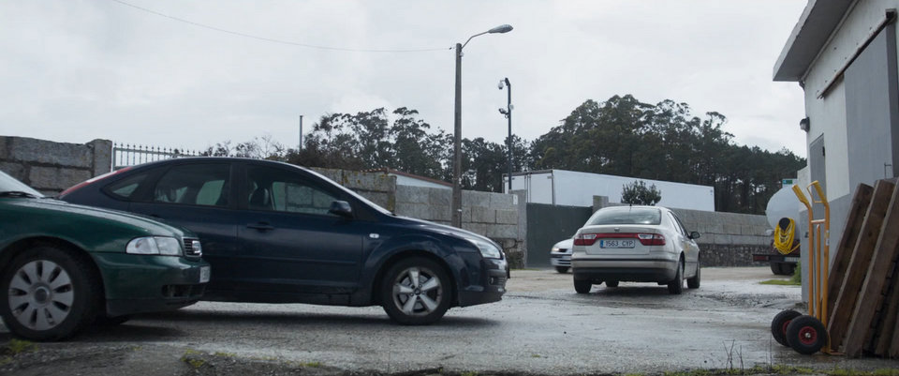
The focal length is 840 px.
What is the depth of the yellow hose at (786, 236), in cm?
828.5
